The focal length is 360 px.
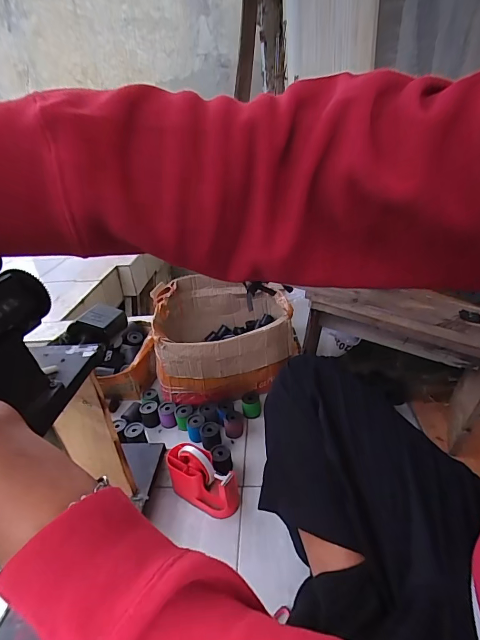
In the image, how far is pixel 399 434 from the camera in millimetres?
551

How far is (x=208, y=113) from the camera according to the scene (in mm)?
219

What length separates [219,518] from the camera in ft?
2.237

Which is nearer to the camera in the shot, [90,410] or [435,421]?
[90,410]

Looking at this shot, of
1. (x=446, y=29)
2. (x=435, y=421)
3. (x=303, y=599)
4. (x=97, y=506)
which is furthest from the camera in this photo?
(x=435, y=421)

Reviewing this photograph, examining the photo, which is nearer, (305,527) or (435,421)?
(305,527)

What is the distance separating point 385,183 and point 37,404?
16.34 inches

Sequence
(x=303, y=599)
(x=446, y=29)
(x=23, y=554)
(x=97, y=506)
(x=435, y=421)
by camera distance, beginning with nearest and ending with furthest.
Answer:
(x=23, y=554) → (x=97, y=506) → (x=303, y=599) → (x=446, y=29) → (x=435, y=421)

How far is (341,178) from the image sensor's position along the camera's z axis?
0.218m

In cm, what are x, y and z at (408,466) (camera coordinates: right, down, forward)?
(23.9, 20.8, 51.1)

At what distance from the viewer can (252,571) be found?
58.7 centimetres

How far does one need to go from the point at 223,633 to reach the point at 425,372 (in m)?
0.917

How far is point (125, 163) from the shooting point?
190 millimetres

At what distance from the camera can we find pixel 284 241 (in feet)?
0.786

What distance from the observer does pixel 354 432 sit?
1.791 feet

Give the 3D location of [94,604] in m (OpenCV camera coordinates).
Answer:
(-0.074, 0.144, 0.183)

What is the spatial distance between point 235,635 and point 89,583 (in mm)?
81

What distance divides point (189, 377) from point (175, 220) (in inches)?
27.07

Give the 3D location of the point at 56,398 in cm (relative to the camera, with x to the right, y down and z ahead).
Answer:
(-21.9, 9.4, 43.1)

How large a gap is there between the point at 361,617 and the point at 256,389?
0.538 metres

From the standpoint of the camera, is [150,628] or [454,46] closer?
[150,628]

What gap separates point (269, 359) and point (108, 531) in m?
0.704

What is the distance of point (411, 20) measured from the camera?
0.661 m
